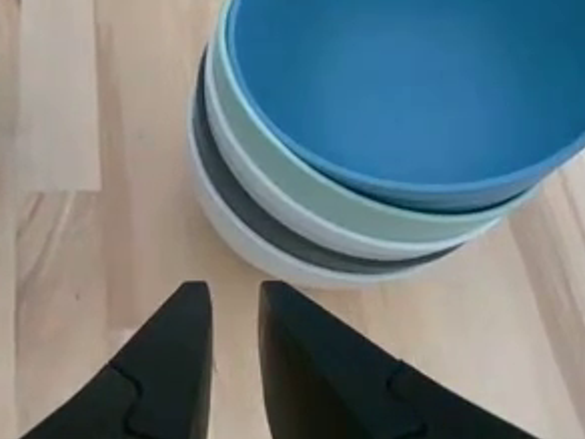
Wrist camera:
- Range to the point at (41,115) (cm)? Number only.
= 35.2
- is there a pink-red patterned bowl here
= no
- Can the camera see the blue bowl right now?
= yes
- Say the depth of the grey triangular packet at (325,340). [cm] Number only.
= grey triangular packet not visible
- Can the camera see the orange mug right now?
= no
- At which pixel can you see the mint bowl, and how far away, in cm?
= (347,201), 23.9 cm
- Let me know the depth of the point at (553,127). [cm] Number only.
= 26.7
